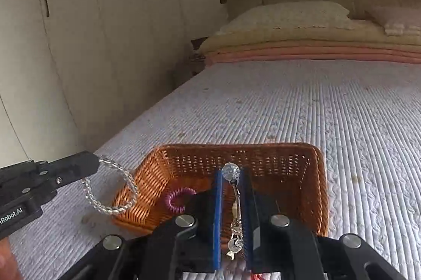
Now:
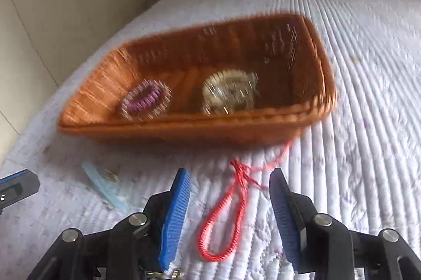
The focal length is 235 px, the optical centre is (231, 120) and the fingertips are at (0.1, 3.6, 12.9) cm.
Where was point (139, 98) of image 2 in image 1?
[176, 200]
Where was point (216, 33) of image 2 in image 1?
[245, 152]
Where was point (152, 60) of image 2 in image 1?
[188, 165]
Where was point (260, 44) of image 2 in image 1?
[279, 167]
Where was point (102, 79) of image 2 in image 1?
[145, 176]
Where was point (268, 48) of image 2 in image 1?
[285, 171]
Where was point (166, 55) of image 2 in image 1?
[201, 162]
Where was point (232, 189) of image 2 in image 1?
out of view
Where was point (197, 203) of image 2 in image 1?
out of view
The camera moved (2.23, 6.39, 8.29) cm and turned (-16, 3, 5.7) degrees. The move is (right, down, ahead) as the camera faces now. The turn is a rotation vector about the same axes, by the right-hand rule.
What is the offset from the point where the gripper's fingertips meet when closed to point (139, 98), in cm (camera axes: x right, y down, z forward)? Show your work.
Same point in image 1: (176, 200)
Lens distortion: too large to triangulate
Depth by eye ≈ 26.9 cm
Right of the camera ≈ -11.3 cm
Down from the camera ≈ -2.7 cm
Offset = (right, down, depth) - fingertips = (-11.3, -2.7, 26.9) - (0.1, 3.6, 12.9) = (-11.4, -6.3, 14.0) cm
Between the fingers? no
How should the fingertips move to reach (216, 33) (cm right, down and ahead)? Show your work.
Same point in image 1: (245, 152)
Lens distortion: too large to triangulate
Depth by eye ≈ 29.3 cm
Right of the camera ≈ -2.0 cm
Down from the camera ≈ -11.5 cm
Offset = (right, down, depth) - fingertips = (-2.0, -11.5, 29.3) - (0.1, 3.6, 12.9) = (-2.1, -15.1, 16.4) cm
Between the fingers? no
